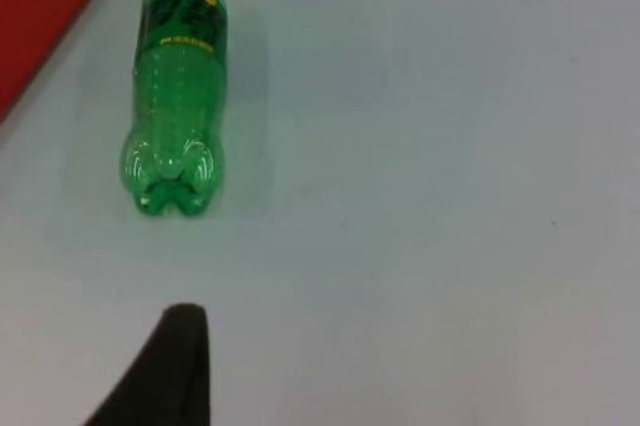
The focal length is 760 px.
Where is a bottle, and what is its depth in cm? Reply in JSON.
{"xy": [171, 163], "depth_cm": 43.9}
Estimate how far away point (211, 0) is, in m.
0.519
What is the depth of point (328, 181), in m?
0.482
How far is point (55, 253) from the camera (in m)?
0.454
